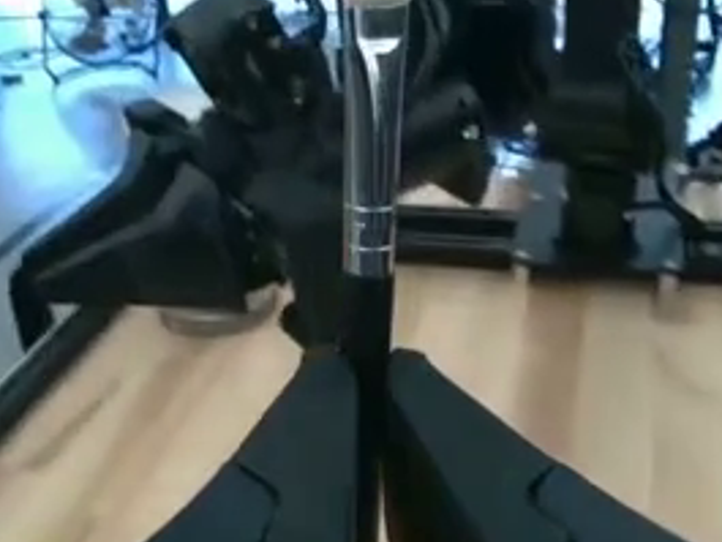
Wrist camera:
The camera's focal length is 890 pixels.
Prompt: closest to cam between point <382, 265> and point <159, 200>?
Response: Of point <382, 265> and point <159, 200>, the shallower in depth is point <382, 265>.

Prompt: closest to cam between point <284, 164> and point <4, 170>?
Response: Between point <4, 170> and point <284, 164>, the nearer to the camera turns out to be point <284, 164>.

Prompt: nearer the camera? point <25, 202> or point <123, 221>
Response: Point <25, 202> and point <123, 221> differ in depth, and the closer of them is point <123, 221>.

